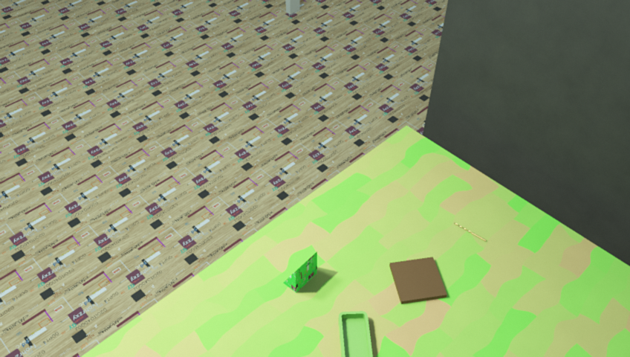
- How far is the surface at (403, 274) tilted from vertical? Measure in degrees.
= 90
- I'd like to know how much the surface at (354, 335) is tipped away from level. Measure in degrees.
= 0
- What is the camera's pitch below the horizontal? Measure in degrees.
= 47
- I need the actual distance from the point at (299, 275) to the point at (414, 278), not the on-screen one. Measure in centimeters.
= 18.7
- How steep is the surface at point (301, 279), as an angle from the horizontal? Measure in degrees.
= 90
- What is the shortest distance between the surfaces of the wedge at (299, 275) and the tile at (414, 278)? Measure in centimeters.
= 12.0
